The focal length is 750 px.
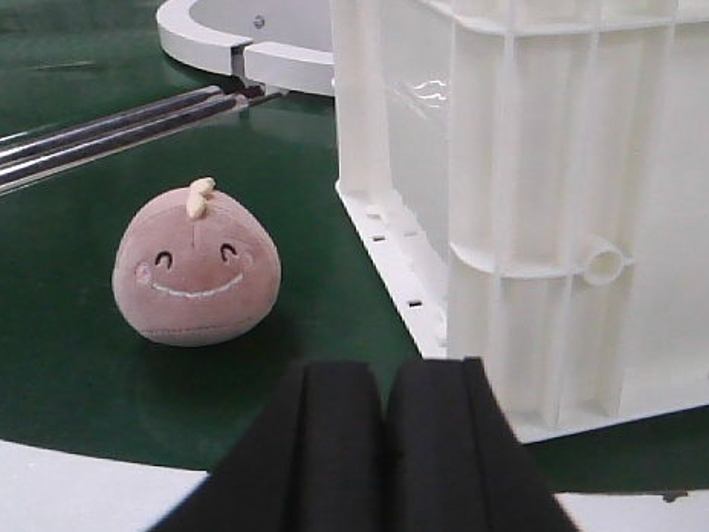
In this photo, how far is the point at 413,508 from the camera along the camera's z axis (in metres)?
0.082

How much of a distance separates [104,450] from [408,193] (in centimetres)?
21.1

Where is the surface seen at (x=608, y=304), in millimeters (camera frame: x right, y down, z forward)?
(103, 16, 304)

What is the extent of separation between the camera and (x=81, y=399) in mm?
362

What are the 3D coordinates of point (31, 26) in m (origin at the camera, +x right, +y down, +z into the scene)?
(-0.455, -0.338, 1.074)

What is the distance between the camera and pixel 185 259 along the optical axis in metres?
0.357

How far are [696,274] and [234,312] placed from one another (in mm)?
208

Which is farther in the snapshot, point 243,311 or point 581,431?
point 243,311

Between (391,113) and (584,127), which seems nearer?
(584,127)

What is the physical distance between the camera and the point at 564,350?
0.306m

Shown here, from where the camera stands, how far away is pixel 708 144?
0.281 meters

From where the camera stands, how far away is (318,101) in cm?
74.0

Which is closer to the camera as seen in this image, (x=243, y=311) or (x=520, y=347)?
(x=520, y=347)

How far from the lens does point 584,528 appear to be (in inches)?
9.85

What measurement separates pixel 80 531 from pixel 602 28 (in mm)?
242

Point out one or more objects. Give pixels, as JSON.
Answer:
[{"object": "white inner ring", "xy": [242, 23]}]

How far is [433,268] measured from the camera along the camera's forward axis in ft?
1.339

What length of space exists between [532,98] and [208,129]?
478mm
